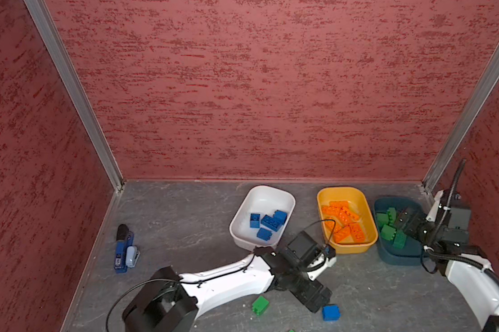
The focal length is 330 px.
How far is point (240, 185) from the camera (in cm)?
123.0
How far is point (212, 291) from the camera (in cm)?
51.5
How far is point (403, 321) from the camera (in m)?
0.904
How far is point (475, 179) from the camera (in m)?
1.024
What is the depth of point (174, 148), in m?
1.157
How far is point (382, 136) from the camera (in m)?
1.113
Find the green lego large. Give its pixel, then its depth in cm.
(260, 304), 90.4 cm
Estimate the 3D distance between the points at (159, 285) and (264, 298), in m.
0.468
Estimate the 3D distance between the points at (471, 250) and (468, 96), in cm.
62.3
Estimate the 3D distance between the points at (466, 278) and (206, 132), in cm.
84.8
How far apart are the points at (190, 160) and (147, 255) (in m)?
0.379
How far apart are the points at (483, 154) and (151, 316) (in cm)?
103.6
